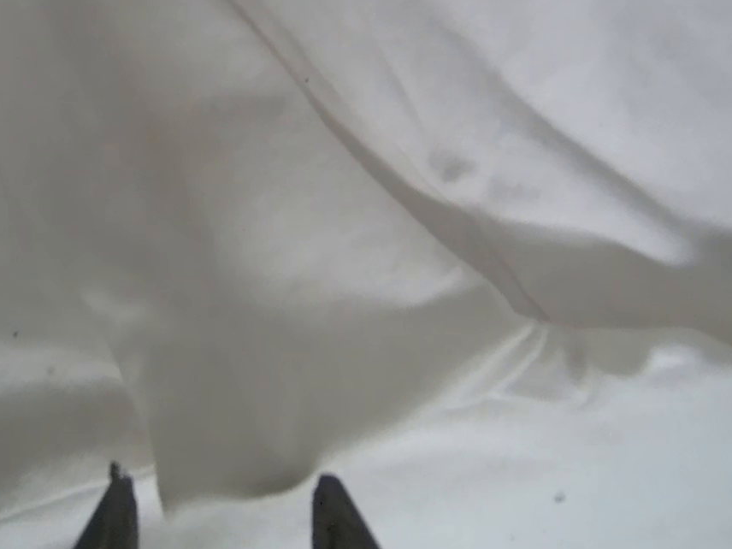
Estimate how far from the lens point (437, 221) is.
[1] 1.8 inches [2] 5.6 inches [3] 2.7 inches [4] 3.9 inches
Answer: 2
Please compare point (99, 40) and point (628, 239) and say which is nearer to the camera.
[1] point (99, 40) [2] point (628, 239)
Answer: 1
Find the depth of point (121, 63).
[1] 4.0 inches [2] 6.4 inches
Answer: 1
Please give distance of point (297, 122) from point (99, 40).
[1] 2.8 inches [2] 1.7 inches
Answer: 2
